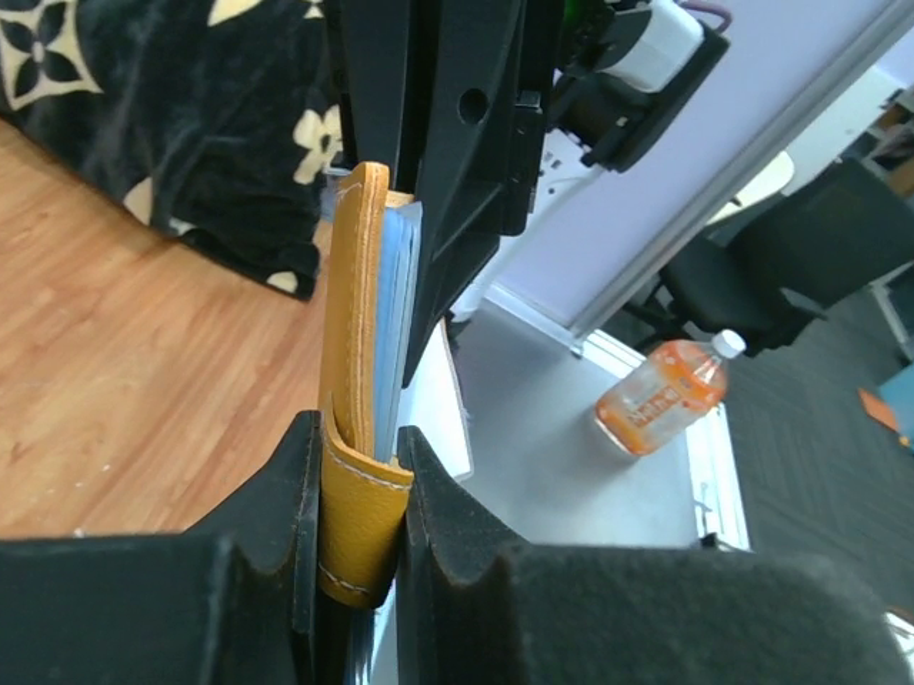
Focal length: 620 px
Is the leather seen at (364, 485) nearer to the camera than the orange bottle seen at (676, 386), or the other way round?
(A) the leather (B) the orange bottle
A
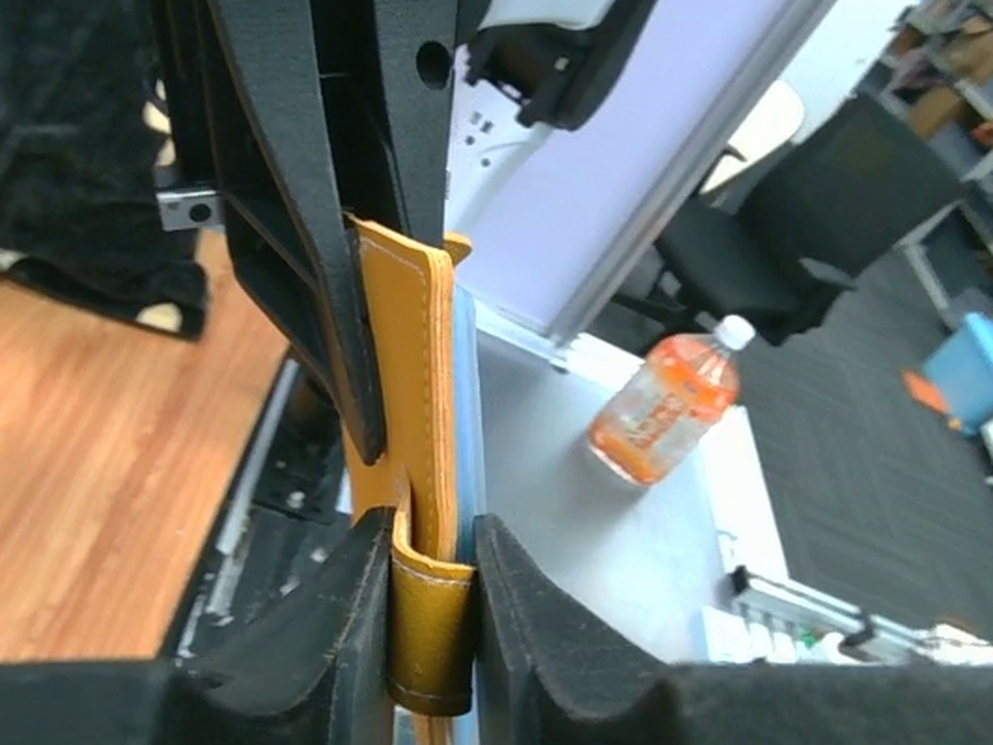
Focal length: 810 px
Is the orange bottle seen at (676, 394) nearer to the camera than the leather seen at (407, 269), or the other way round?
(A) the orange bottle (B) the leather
B
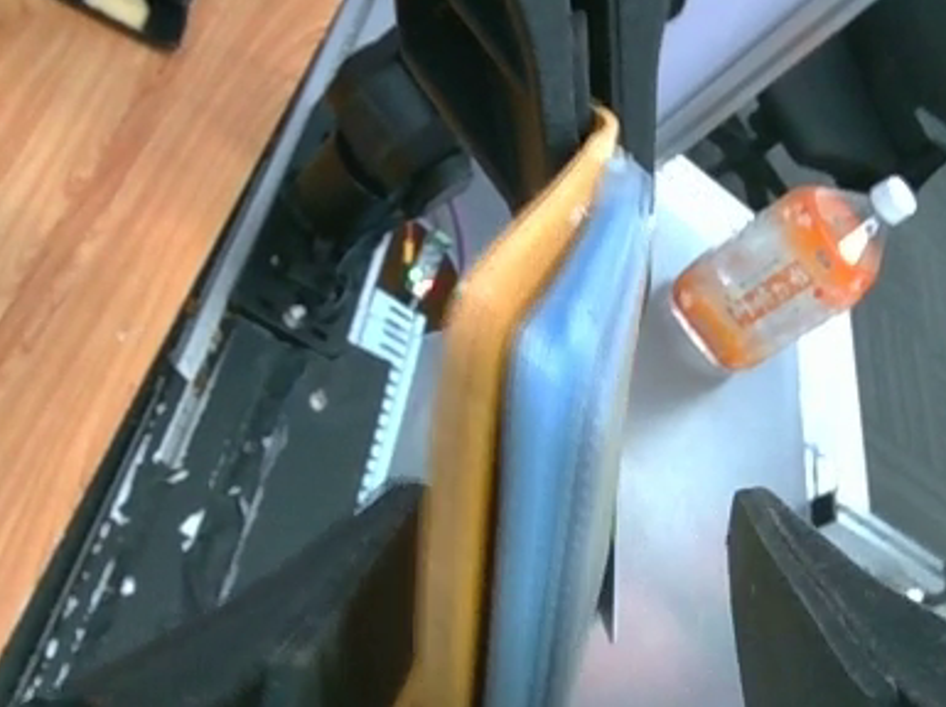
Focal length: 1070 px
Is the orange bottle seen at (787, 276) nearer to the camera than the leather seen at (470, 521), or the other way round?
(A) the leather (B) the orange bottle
A
